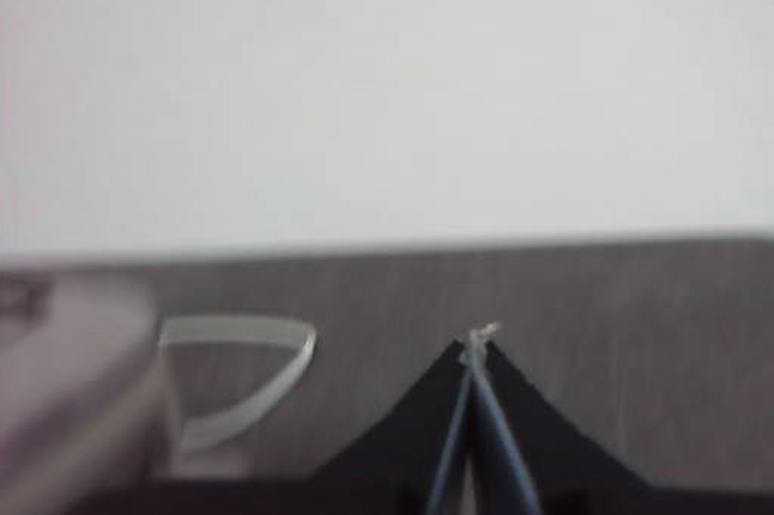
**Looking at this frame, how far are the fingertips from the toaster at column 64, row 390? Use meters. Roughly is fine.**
0.15 meters

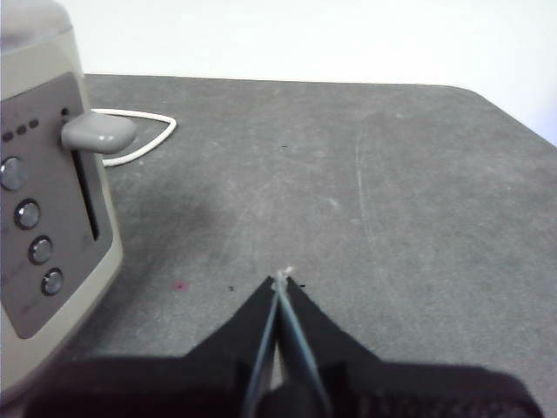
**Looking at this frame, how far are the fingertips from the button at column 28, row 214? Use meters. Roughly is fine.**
0.13 meters

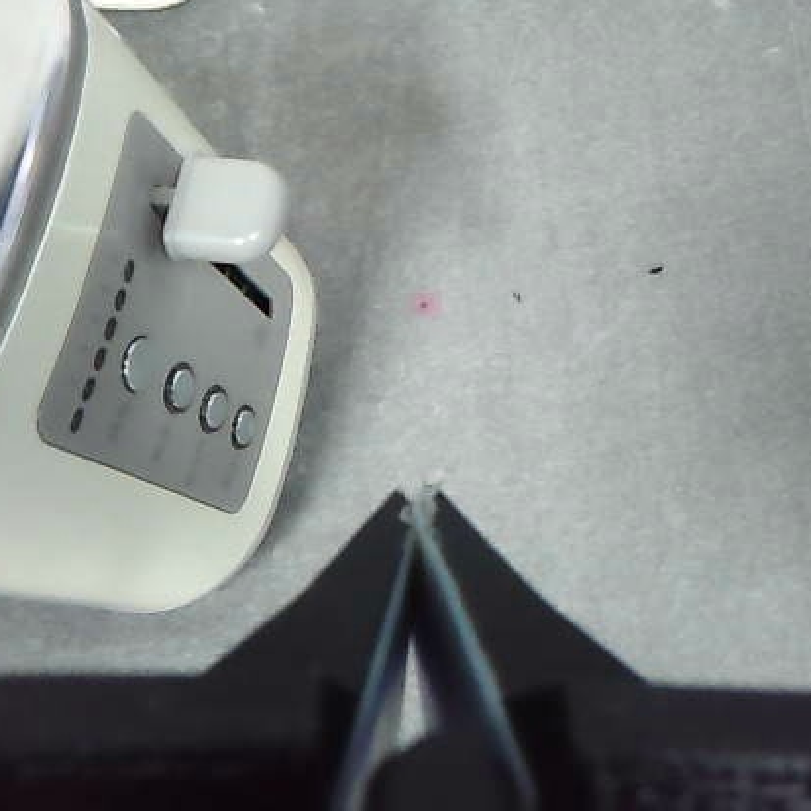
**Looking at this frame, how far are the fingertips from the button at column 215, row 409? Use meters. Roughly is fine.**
0.14 meters

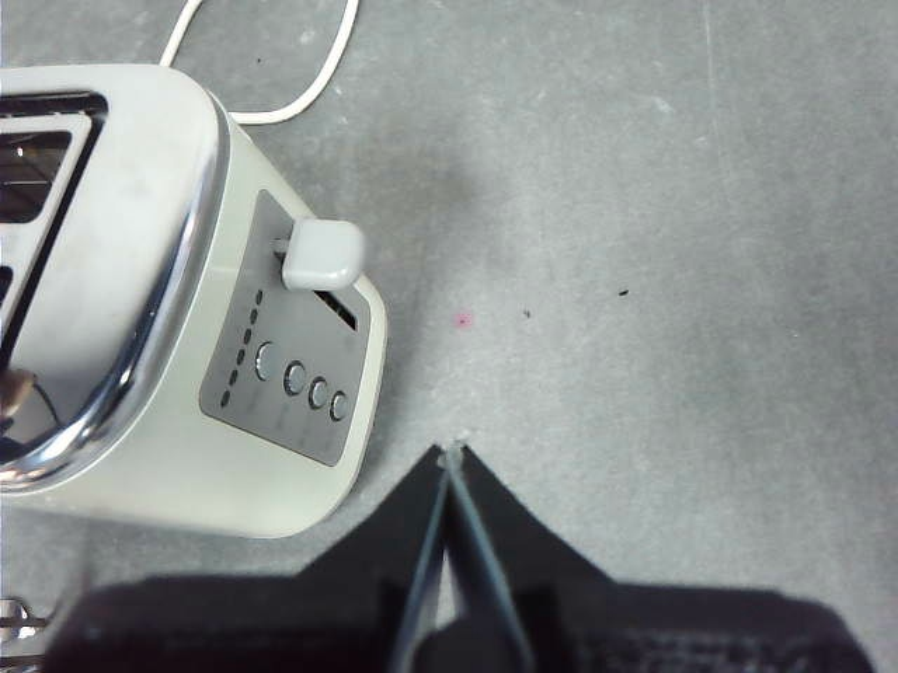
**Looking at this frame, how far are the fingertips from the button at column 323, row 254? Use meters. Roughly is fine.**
0.13 meters

